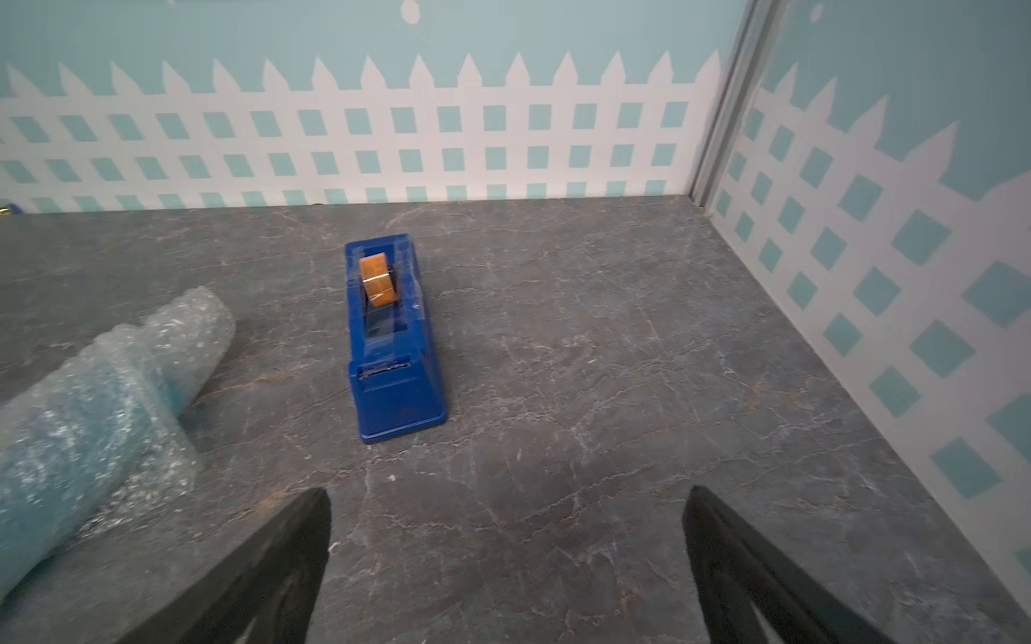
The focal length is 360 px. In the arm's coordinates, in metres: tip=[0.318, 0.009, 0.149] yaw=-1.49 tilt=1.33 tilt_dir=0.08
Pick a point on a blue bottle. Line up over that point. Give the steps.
Blue bottle: pixel (84, 413)
Spot straight below the gripper: (513, 637)
Offset right in the picture: about -0.251 m
Offset up in the picture: about 0.084 m
Picture right, in the arm's axes = (cos(yaw), sin(yaw)) = (cos(-1.49), sin(-1.49)) = (0.081, -0.997)
Picture up, in the arm's axes = (-sin(yaw), cos(yaw)) = (0.997, 0.081)
Move = offset right * picture right + offset up * picture up = -0.251 * (0.081, -0.997) + 0.084 * (0.997, 0.081) = (0.063, 0.257) m
Target = tip + move = (0.318, 0.009) + (0.063, 0.257) = (0.381, 0.266) m
Length of the move = sqrt(0.063^2 + 0.257^2) = 0.265 m
Lined up before the move (within 0.02 m)? 0.265 >= 0.02, so no
